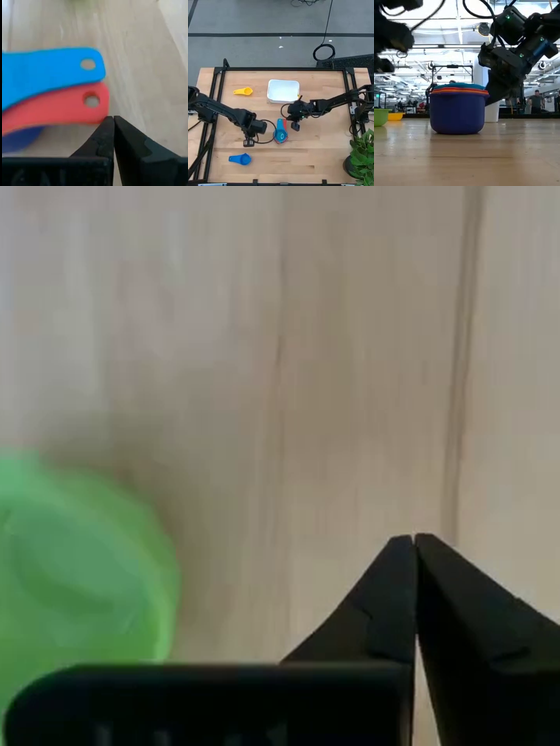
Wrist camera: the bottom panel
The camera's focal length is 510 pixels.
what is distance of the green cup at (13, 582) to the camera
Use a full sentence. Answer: The green cup at (13, 582) lies at roughly 14.8 centimetres from the camera.
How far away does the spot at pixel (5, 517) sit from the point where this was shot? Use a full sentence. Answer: The spot at pixel (5, 517) lies at roughly 13.9 centimetres from the camera.
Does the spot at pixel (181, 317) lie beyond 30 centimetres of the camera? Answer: no
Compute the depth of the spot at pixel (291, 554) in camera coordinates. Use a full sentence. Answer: The spot at pixel (291, 554) lies at roughly 14.8 centimetres from the camera.
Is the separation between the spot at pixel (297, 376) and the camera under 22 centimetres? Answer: yes
